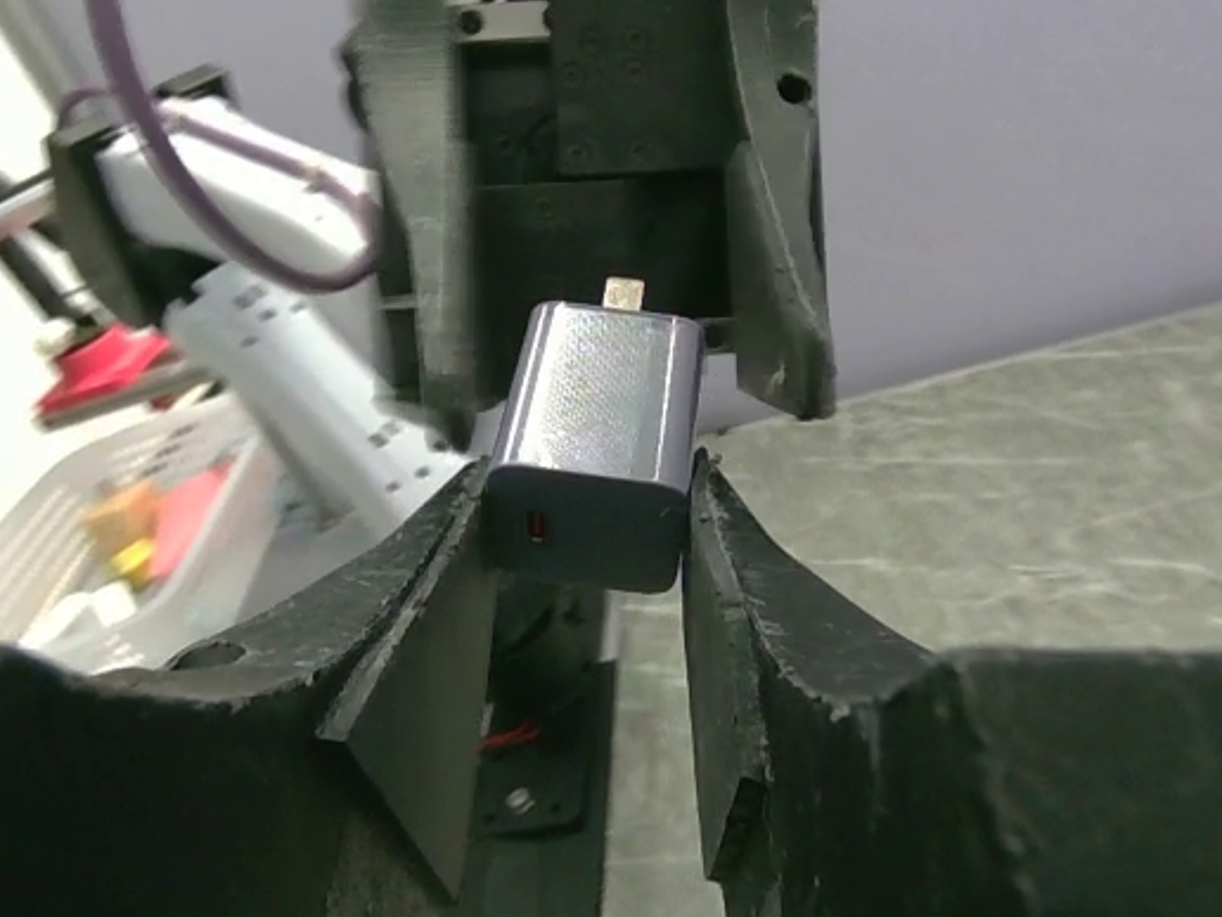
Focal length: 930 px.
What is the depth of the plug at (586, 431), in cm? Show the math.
Actual size: about 2.7 cm
Edges: (500, 423), (693, 441)
Apparent size = sqrt((693 - 500)^2 + (441 - 423)^2) = 194 px
Depth = focal length * actual size / apparent size = 930 * 2.7 / 194 = 12.9 cm
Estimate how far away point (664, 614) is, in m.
0.624
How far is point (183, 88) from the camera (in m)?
0.452
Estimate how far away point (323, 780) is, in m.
0.062
